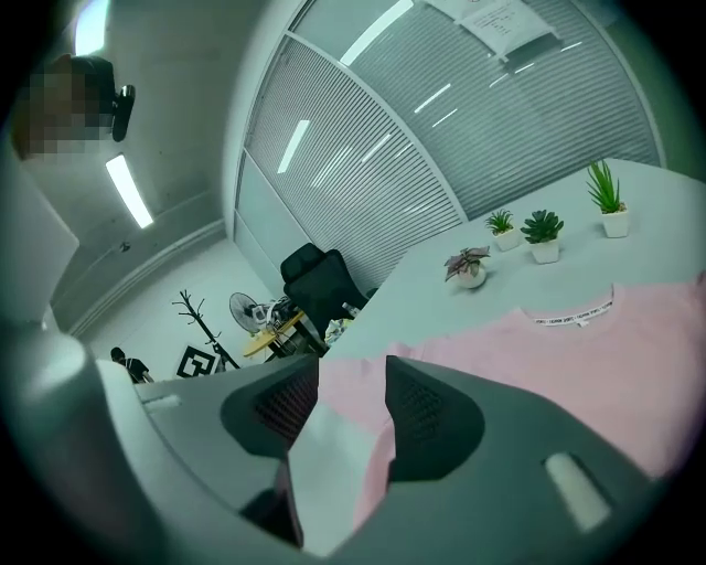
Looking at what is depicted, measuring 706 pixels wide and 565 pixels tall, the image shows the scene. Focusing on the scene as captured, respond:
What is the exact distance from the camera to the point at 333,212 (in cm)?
111.2

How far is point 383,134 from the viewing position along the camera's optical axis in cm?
65.3

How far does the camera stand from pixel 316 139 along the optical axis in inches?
33.31

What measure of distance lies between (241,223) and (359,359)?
2714 millimetres

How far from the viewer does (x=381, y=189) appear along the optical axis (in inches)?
32.79

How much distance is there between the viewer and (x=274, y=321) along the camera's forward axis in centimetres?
129.0

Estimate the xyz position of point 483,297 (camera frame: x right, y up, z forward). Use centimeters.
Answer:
(23.5, -3.7, 25.8)

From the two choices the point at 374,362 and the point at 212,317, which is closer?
the point at 374,362

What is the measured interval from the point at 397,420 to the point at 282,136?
1.504 meters

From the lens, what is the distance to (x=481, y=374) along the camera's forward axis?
0.492 feet

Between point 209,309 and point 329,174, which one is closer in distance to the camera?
point 329,174

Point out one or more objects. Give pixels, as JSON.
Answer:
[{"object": "shirt", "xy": [574, 354]}]

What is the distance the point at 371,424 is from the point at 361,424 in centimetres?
1.9

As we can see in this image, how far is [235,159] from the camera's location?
139.8cm

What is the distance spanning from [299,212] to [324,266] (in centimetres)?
53.6

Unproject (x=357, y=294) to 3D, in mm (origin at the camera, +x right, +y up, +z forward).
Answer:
(30, -125, 1214)

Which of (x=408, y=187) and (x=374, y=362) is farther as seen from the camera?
(x=408, y=187)

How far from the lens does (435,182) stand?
0.665 metres
